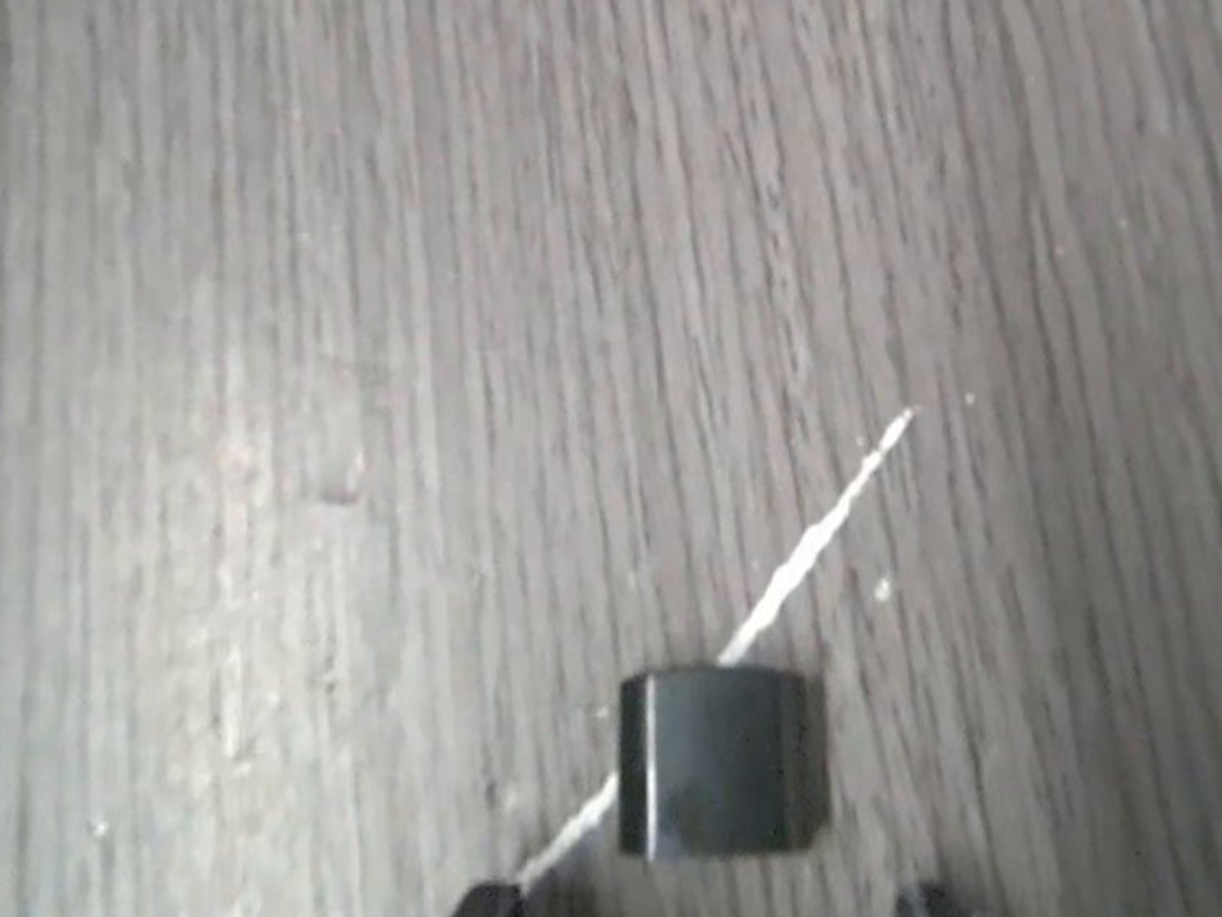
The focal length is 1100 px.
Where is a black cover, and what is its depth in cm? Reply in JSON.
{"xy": [727, 761], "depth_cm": 9.6}
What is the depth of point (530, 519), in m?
0.107
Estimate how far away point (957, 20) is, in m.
0.120
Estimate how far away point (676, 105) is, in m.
0.117
